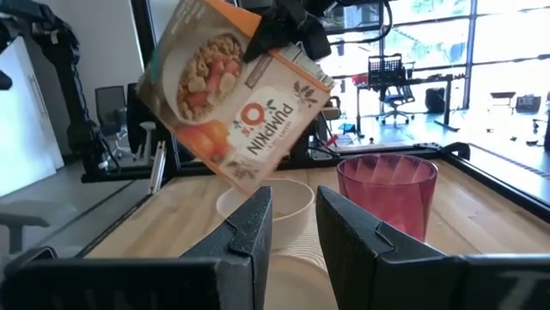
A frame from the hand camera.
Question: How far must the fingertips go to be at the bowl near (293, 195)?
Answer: ~373 mm

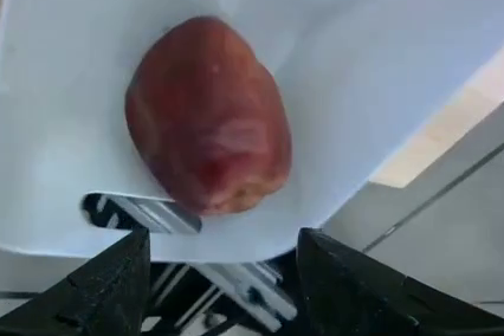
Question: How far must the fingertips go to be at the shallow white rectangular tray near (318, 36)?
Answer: ~118 mm

